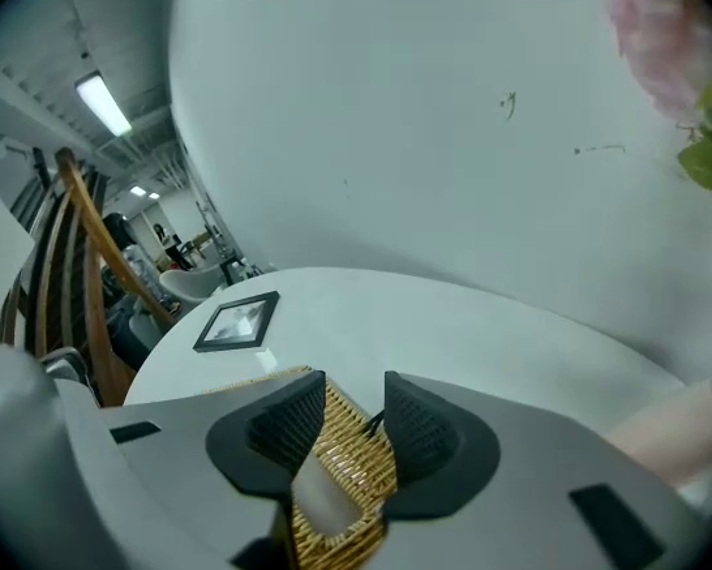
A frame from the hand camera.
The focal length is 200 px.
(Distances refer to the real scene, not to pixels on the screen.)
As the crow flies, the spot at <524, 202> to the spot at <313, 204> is 406 mm.
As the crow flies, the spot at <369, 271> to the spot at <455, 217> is 184 mm.
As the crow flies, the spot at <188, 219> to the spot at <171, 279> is 4381 mm.
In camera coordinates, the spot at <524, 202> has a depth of 156 mm.
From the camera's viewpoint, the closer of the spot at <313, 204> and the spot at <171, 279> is the spot at <313, 204>.
